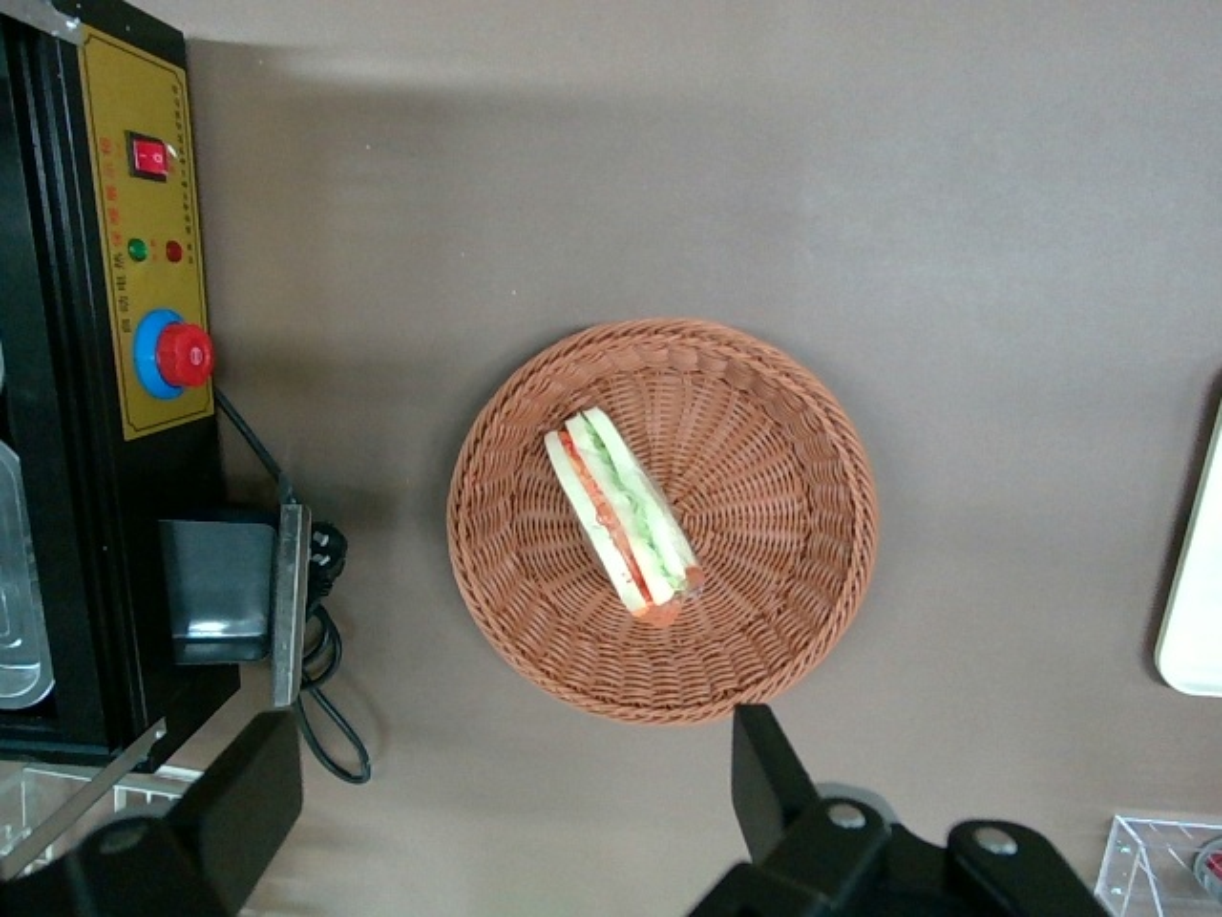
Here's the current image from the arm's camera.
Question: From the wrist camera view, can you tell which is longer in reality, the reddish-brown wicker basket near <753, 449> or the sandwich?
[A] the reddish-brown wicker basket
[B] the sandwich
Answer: A

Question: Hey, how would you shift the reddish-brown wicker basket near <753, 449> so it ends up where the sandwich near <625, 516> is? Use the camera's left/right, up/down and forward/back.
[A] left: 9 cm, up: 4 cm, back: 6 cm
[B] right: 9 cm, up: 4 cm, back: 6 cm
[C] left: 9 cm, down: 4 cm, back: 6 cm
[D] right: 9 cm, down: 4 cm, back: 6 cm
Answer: C

